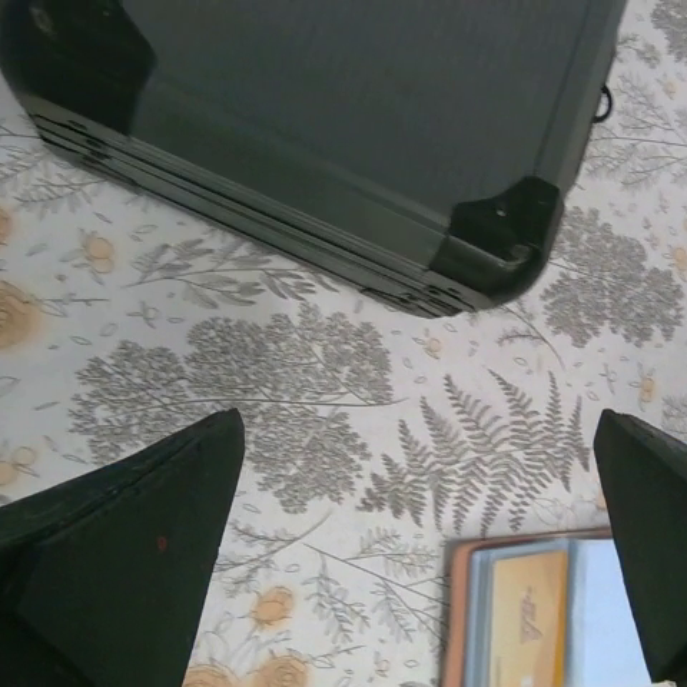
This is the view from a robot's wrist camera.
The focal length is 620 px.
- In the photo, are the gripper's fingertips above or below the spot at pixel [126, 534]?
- In the photo, the gripper's fingertips are above the spot at pixel [126, 534].
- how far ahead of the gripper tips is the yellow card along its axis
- I'd say 4.9 cm.
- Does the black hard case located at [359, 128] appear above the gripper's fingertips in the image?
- Yes.
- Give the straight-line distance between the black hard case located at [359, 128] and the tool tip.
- 12.4 cm away.
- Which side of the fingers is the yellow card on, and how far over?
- From here, 6.1 cm to the right.
